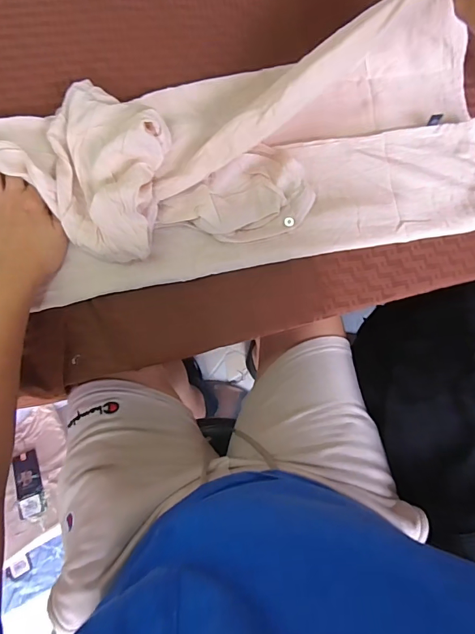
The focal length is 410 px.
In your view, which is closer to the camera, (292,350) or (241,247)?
(241,247)

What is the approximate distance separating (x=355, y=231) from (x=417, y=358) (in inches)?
7.41

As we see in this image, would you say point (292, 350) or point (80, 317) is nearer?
point (80, 317)

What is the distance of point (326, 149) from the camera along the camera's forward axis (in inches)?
18.93

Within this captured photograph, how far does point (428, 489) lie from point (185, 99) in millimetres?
556

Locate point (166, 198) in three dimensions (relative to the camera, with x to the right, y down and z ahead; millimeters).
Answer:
(-79, -135, 447)

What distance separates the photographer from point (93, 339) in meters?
0.453

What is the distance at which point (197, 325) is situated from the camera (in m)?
0.473

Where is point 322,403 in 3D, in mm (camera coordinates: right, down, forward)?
(114, 112, 550)

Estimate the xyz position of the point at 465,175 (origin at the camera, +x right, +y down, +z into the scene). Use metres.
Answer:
(0.286, -0.180, 0.499)

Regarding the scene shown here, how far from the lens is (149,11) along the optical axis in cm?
48.0

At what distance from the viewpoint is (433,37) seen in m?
0.452

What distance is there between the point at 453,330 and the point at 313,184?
0.860 ft

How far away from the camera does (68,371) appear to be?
1.467 feet

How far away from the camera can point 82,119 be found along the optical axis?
42.6cm

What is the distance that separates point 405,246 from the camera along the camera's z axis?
49.5 cm

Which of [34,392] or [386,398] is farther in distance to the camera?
[386,398]

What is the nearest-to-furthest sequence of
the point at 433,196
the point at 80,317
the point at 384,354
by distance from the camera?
the point at 80,317, the point at 433,196, the point at 384,354

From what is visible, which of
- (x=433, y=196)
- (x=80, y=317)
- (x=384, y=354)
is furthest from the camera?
(x=384, y=354)

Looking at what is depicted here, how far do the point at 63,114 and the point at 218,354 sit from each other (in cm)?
76.1

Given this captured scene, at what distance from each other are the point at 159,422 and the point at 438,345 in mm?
373

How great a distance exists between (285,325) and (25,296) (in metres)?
0.279

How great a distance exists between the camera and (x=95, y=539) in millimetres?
461
